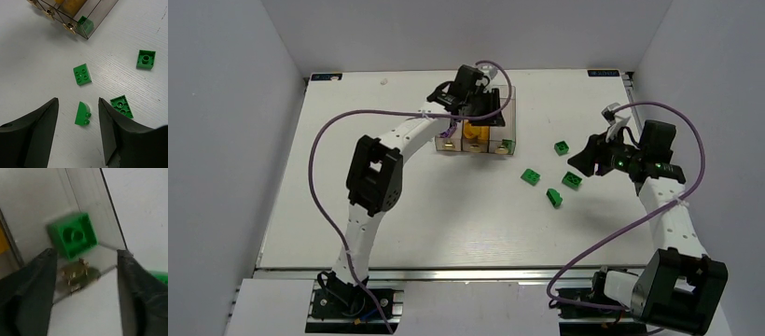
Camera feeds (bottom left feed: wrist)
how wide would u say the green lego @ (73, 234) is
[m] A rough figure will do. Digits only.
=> 0.04
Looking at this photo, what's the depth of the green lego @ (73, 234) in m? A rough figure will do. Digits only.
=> 0.23
